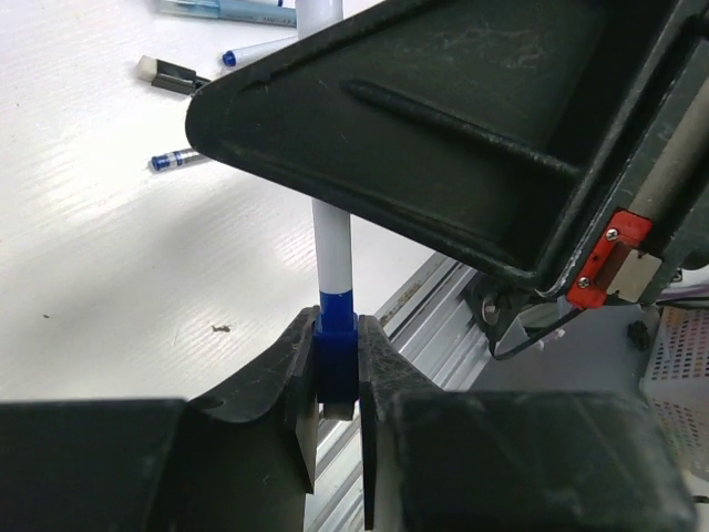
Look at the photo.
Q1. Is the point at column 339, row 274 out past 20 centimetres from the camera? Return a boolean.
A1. false

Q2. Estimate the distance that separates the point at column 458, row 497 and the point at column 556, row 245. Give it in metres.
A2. The vector from the point at column 458, row 497 to the point at column 556, row 245 has a length of 0.070 metres.

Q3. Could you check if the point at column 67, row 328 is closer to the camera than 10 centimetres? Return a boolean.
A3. false

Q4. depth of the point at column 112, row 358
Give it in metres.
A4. The depth of the point at column 112, row 358 is 0.236 metres.

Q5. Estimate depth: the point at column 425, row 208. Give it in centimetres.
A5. From where the picture was taken, the point at column 425, row 208 is about 9.7 centimetres away.

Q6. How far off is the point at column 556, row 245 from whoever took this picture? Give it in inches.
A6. The distance from the camera to the point at column 556, row 245 is 3.4 inches.

